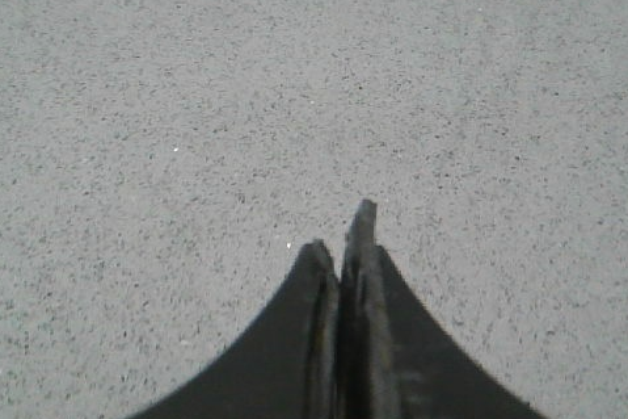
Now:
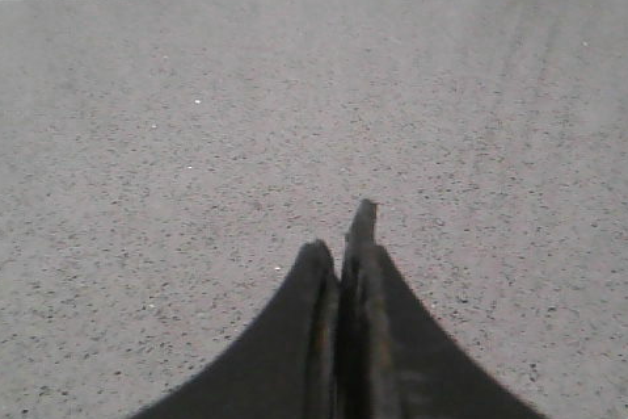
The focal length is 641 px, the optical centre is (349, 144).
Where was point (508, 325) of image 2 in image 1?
[504, 354]
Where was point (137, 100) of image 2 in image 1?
[104, 45]
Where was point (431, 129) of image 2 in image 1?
[430, 88]
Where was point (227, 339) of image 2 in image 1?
hidden
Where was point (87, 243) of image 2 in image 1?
[61, 248]
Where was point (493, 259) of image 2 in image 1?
[492, 268]
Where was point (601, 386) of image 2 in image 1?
out of view
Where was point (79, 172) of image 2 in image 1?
[47, 150]
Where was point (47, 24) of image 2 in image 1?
out of view
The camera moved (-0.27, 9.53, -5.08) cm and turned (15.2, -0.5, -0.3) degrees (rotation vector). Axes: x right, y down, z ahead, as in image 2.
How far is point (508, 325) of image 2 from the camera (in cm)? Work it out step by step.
Match in image 1: (504, 354)
Lens distortion: small
Without the rotation = (504, 354) rotated by (-15.2, 0.5, 0.3) degrees = (530, 568)
Disparity in y = 568 − 325 = 243 px
Pixels from centre = 568 − 144 = 424 px
Depth = (focal length × move down − pixels from centre × move ahead) ÷ disparity = (641 × 9.53 − 424 × (-5.08)) ÷ 243 = (6108.73 − (-2153.92)) ÷ 243 = 8262.65 ÷ 243 = 34.0 cm
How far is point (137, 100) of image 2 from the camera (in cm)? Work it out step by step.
Match in image 1: (104, 45)
Lens distortion: small
Without the rotation = (104, 45) rotated by (-15.2, 0.5, 0.3) degrees = (112, 215)
Disparity in y = 215 − 100 = 115 px
Pixels from centre = 215 − 144 = 71 px
Depth = (focal length × move down − pixels from centre × move ahead) ÷ disparity = (641 × 9.53 − 71 × (-5.08)) ÷ 115 = (6108.73 − (-360.68)) ÷ 115 = 6469.41 ÷ 115 = 56.3 cm
